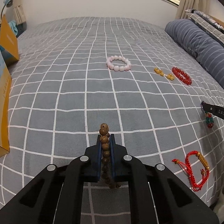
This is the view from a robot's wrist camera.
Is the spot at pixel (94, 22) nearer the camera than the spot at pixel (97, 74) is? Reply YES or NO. NO
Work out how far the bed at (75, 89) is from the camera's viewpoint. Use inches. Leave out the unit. 7.1
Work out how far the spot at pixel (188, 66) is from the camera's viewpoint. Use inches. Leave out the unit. 14.0
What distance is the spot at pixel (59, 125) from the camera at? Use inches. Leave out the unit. 5.5
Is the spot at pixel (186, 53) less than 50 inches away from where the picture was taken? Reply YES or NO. YES
